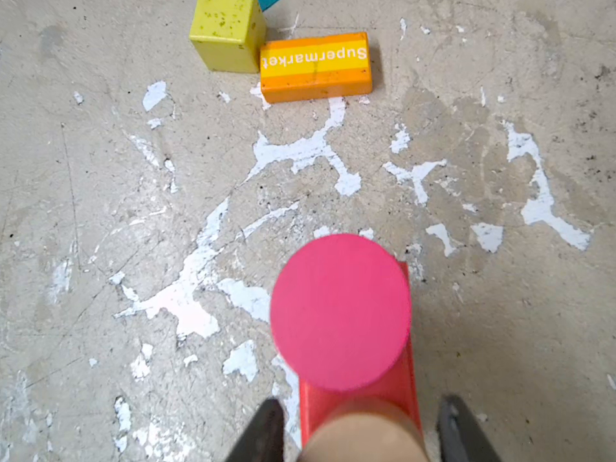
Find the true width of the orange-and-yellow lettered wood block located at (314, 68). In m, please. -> about 0.030 m
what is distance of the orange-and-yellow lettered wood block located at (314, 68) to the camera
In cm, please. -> about 22.9 cm
